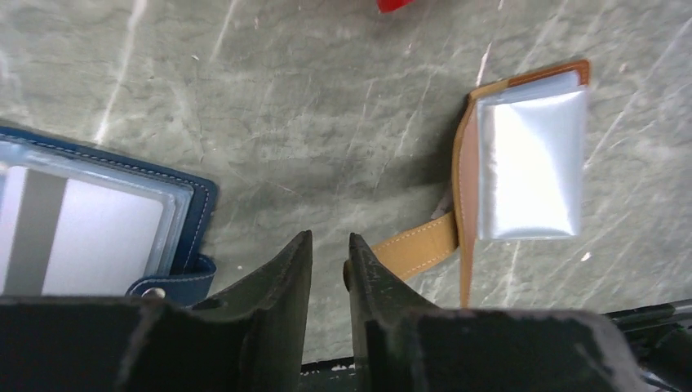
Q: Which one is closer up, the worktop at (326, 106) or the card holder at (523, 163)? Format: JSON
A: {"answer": "worktop"}
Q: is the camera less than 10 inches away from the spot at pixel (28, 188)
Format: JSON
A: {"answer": true}
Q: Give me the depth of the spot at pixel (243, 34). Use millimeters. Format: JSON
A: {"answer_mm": 150}
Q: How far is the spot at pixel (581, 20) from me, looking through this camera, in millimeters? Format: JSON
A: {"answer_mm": 208}
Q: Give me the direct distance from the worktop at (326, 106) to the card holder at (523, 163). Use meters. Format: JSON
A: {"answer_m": 0.127}
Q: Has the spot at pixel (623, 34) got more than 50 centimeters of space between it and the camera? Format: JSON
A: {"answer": false}
